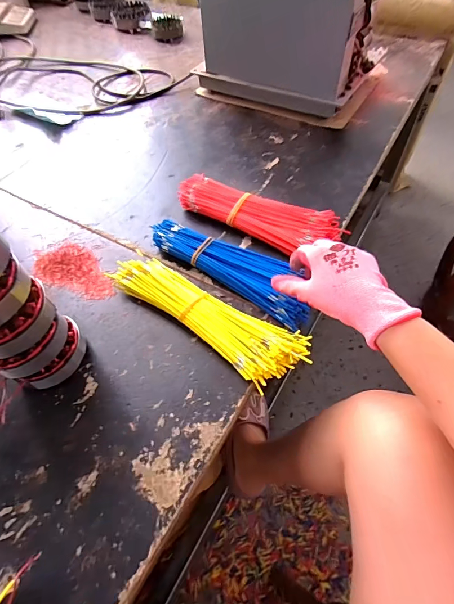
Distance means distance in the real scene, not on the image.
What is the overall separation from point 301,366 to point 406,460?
2.236 ft

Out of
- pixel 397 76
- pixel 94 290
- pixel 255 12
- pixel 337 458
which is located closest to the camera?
pixel 337 458

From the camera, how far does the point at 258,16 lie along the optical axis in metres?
0.707

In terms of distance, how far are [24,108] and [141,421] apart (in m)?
0.778

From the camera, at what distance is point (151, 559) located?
314mm

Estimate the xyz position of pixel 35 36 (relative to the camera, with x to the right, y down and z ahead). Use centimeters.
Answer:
(-56.2, -78.2, 102.7)

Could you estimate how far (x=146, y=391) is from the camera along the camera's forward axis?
1.331 feet

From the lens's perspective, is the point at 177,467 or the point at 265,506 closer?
the point at 177,467

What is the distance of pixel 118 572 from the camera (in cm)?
30.6

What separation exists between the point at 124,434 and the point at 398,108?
780 millimetres

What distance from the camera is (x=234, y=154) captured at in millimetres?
651

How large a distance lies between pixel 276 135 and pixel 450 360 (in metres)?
0.546

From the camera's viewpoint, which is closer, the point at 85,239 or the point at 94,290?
the point at 94,290

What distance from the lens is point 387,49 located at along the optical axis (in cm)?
86.5

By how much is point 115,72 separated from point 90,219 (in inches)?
21.11

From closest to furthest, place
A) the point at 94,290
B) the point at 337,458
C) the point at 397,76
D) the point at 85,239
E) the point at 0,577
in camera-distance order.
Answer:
the point at 0,577
the point at 337,458
the point at 94,290
the point at 85,239
the point at 397,76

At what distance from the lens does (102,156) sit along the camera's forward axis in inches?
26.63

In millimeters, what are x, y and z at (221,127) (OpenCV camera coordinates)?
(-12, -356, 711)

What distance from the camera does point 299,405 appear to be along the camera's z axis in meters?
0.945

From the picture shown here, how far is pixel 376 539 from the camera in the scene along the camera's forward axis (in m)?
0.340

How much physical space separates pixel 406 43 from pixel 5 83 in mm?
990

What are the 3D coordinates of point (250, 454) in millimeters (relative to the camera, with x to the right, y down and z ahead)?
(43, 279, 637)

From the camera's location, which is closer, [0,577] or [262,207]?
[0,577]
